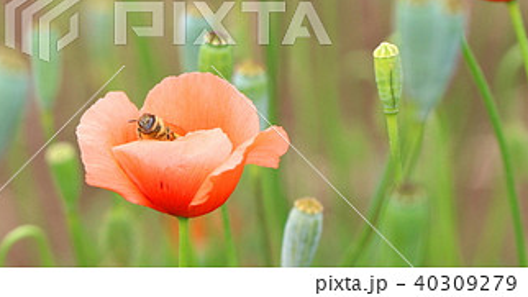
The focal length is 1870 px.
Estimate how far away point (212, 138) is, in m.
0.431
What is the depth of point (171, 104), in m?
0.450
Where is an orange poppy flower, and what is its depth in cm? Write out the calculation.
Location: (184, 156)
Edges: (81, 153), (286, 135)
Apparent size = √((286 − 81)² + (153 − 135)²) = 206 px
Actual size ≈ 4.8 cm
Depth = focal length × actual size ÷ apparent size = 1870 × 4.8 ÷ 206 = 43.6 cm
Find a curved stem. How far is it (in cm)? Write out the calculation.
Location: (500, 145)
Edges: (464, 38), (527, 265)
Apparent size = √((527 − 464)² + (265 − 38)²) = 236 px
Actual size ≈ 6.0 cm
Depth = focal length × actual size ÷ apparent size = 1870 × 6.0 ÷ 236 = 47.5 cm
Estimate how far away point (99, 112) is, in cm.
44.1
